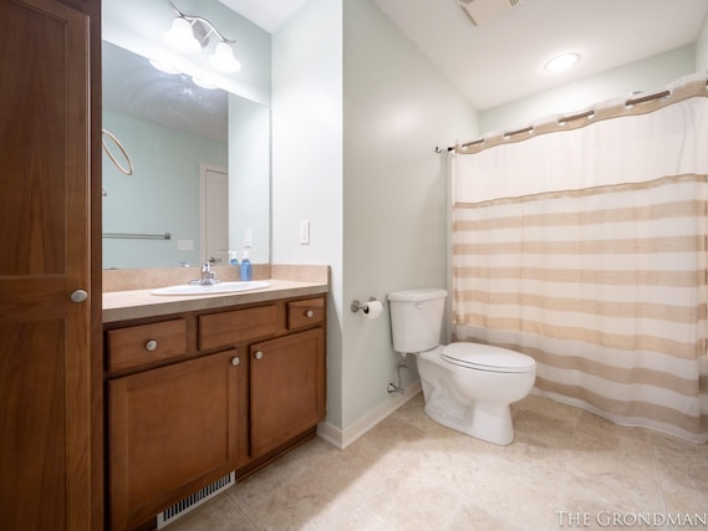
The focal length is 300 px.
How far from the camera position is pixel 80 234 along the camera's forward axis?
81cm

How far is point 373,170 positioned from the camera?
1.65 m

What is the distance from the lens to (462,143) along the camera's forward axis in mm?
2137

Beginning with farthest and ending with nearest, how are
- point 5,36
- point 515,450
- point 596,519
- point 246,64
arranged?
point 246,64 → point 515,450 → point 596,519 → point 5,36

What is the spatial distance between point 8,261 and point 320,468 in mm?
1290

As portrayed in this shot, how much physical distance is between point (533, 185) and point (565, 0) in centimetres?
95

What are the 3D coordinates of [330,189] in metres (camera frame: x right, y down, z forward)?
(-0.11, -0.38, 1.52)

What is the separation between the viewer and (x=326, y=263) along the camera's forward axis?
1547 mm

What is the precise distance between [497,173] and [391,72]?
3.17 feet

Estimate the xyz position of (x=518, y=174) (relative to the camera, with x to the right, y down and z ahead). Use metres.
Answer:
(1.11, -0.61, 1.96)

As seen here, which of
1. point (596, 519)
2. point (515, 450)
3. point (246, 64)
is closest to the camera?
point (596, 519)

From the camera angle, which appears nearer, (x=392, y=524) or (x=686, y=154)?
(x=392, y=524)

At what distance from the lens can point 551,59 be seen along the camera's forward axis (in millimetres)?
1972

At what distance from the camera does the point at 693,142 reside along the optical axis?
1406 mm

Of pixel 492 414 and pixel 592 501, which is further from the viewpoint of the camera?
pixel 492 414

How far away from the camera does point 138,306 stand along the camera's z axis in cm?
92

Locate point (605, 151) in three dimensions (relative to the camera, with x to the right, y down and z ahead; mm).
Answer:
(1452, -660, 1657)

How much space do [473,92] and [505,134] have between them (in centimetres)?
70

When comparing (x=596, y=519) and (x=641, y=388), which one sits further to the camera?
(x=641, y=388)

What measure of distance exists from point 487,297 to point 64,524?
7.15ft

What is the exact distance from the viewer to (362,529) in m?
1.04

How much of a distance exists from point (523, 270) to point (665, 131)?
100cm

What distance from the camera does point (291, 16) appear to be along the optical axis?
1.69m
